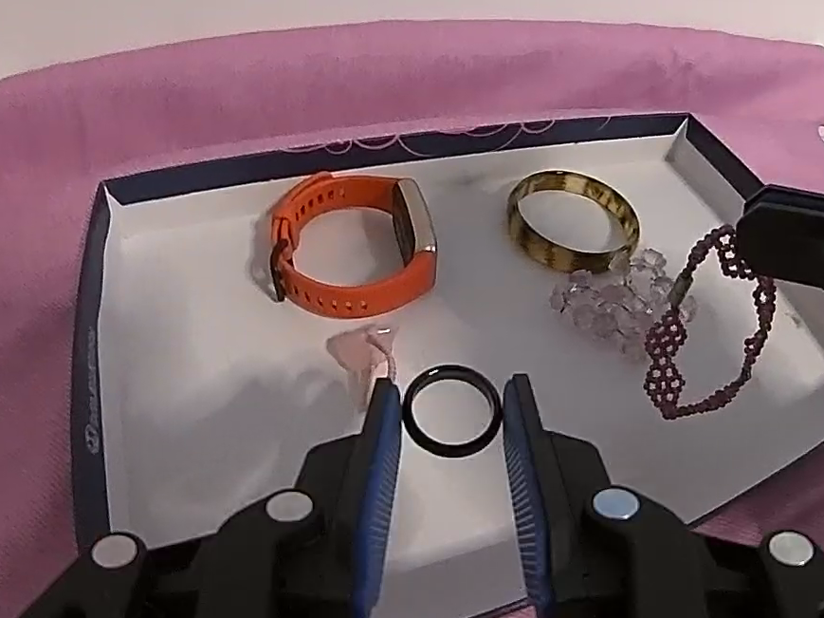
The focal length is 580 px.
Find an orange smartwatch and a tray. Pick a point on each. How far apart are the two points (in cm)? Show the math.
Orange smartwatch: pixel (325, 193), depth ≈ 23.8 cm
Tray: pixel (204, 389), depth ≈ 17.9 cm
Offset in the image plane ≈ 7.6 cm
Depth offset = 23.8 - 17.9 = 5.9 cm
Distance = √(offset in the image plane² + depth offset²) = √(7.6² + 5.9²) = 9.6 cm
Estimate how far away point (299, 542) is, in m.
0.073
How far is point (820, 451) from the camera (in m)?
0.186
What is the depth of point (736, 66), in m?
0.396
